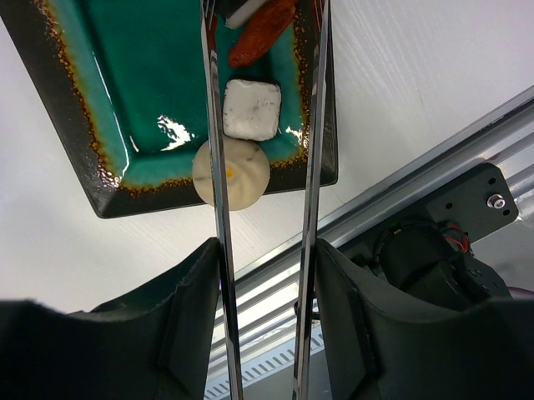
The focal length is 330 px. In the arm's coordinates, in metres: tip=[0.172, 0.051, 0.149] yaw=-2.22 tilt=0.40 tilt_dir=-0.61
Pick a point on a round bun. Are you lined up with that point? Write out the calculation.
Round bun: pixel (247, 162)
Where the gripper would land: (270, 162)
Gap right in the image ≈ -0.016 m
Gap up in the image ≈ 0.004 m
Image right, in the arm's axes = (cos(yaw), sin(yaw)) = (cos(-2.22), sin(-2.22)) = (-0.605, -0.797)
Image up, in the arm's axes = (-sin(yaw), cos(yaw)) = (0.797, -0.605)
Move = gap right * image right + gap up * image up = -0.016 * (-0.605, -0.797) + 0.004 * (0.797, -0.605) = (0.013, 0.010) m
Target = tip + move = (0.172, 0.051) + (0.013, 0.010) = (0.185, 0.061) m
Length of the move = sqrt(0.013^2 + 0.010^2) = 0.016 m
Lined up (within 0.02 m)? 0.016 < 0.02, so yes
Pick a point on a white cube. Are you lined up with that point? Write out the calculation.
White cube: pixel (251, 108)
Where the gripper would land: (270, 162)
Gap right in the image ≈ -0.012 m
Gap up in the image ≈ 0.041 m
Image right, in the arm's axes = (cos(yaw), sin(yaw)) = (cos(-2.22), sin(-2.22)) = (-0.605, -0.797)
Image up, in the arm's axes = (-sin(yaw), cos(yaw)) = (0.797, -0.605)
Move = gap right * image right + gap up * image up = -0.012 * (-0.605, -0.797) + 0.041 * (0.797, -0.605) = (0.040, -0.015) m
Target = tip + move = (0.172, 0.051) + (0.040, -0.015) = (0.212, 0.036) m
Length of the move = sqrt(0.040^2 + (-0.015)^2) = 0.043 m
Lined up (within 0.02 m)? 0.043 >= 0.02, so no
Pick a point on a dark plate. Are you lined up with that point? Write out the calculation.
Dark plate: pixel (115, 68)
Where the gripper would land: (270, 162)
Gap right in the image ≈ -0.112 m
Gap up in the image ≈ 0.066 m
Image right, in the arm's axes = (cos(yaw), sin(yaw)) = (cos(-2.22), sin(-2.22)) = (-0.605, -0.797)
Image up, in the arm's axes = (-sin(yaw), cos(yaw)) = (0.797, -0.605)
Move = gap right * image right + gap up * image up = -0.112 * (-0.605, -0.797) + 0.066 * (0.797, -0.605) = (0.120, 0.049) m
Target = tip + move = (0.172, 0.051) + (0.120, 0.049) = (0.292, 0.100) m
Length of the move = sqrt(0.120^2 + 0.049^2) = 0.130 m
Lined up (within 0.02 m)? 0.130 >= 0.02, so no
